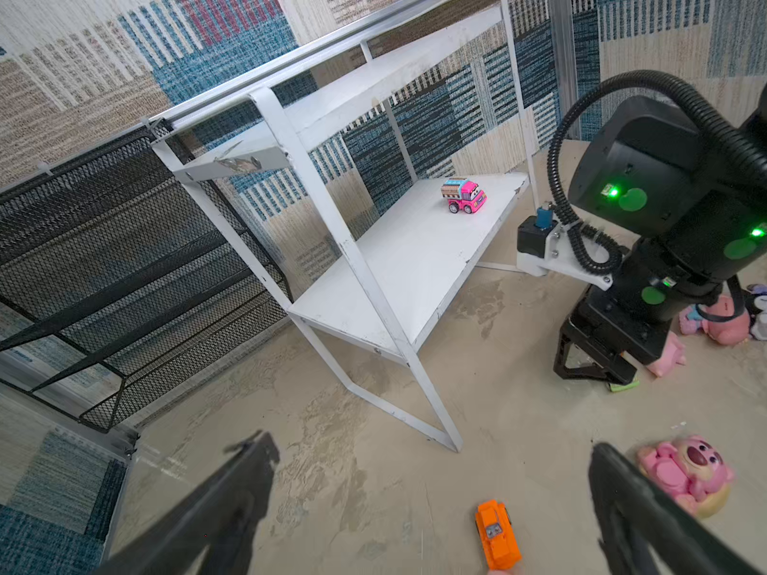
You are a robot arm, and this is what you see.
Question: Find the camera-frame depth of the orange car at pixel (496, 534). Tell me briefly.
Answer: 10.9in or so.

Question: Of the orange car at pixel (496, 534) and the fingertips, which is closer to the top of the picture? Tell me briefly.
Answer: The fingertips are nearer the top of the picture than the orange car at pixel (496, 534).

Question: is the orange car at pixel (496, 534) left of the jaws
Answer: nope

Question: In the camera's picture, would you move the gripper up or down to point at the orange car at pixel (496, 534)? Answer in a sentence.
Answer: It has to go down to point at the orange car at pixel (496, 534).

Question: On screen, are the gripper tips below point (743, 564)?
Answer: Nope.

